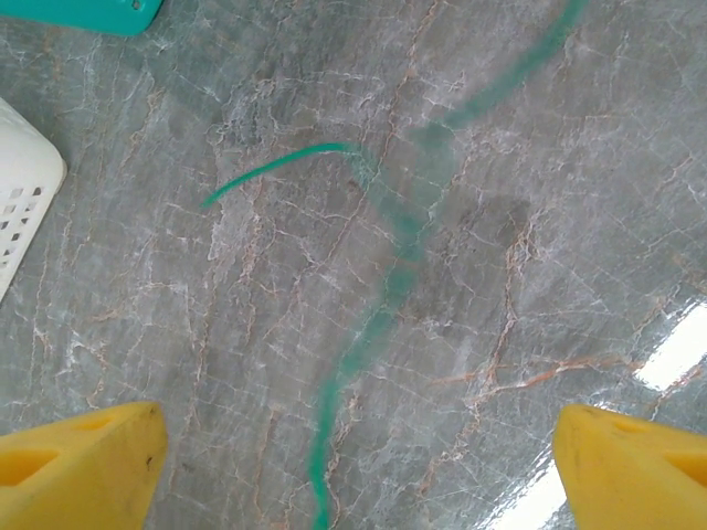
[request] move needed by the fingertips to reach the white basket at (22,199), gripper frame
Use millimeters. Leave out the unit. Positive means right and up and forward.
[reply] (-176, 4, 147)
